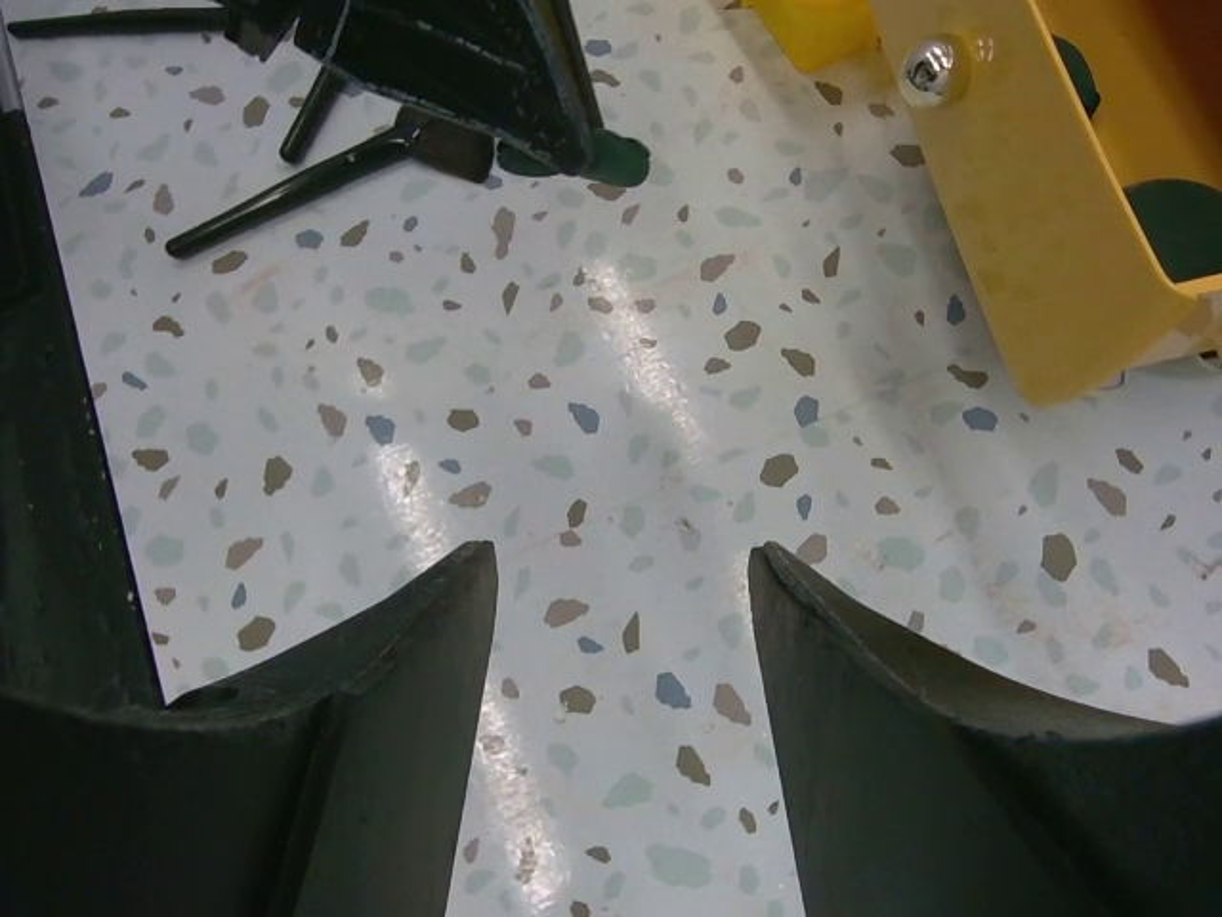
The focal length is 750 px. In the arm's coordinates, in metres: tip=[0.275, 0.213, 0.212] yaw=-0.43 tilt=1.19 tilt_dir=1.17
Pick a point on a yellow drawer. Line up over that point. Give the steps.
Yellow drawer: pixel (1079, 300)
Where the gripper would land: (653, 643)
Gap right in the picture ≈ 0.127 m
Gap up in the picture ≈ 0.083 m
Picture right, in the arm's axes = (cos(yaw), sin(yaw)) = (cos(-0.43), sin(-0.43)) = (0.909, -0.417)
Picture up, in the arm's axes = (-sin(yaw), cos(yaw)) = (0.417, 0.909)
Move = gap right × picture right + gap up × picture up = 0.127 × (0.909, -0.417) + 0.083 × (0.417, 0.909) = (0.150, 0.022) m
Goal = tip + move = (0.275, 0.213) + (0.150, 0.022) = (0.425, 0.235) m
Distance to move = √(0.150² + 0.022²) = 0.152 m
Already lined up (within 0.02 m)? 0.152 ≥ 0.02, so no
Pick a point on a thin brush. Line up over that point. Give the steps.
Thin brush: pixel (447, 148)
Where the gripper would land: (653, 643)
Gap right in the picture ≈ -0.110 m
Gap up in the picture ≈ 0.262 m
Picture right, in the arm's axes = (cos(yaw), sin(yaw)) = (cos(-0.43), sin(-0.43)) = (0.909, -0.417)
Picture up, in the arm's axes = (-sin(yaw), cos(yaw)) = (0.417, 0.909)
Move = gap right × picture right + gap up × picture up = -0.110 × (0.909, -0.417) + 0.262 × (0.417, 0.909) = (0.009, 0.284) m
Goal = tip + move = (0.275, 0.213) + (0.009, 0.284) = (0.284, 0.497) m
Distance to move = √(0.009² + 0.284²) = 0.284 m
Already lined up (within 0.02 m)? 0.284 ≥ 0.02, so no
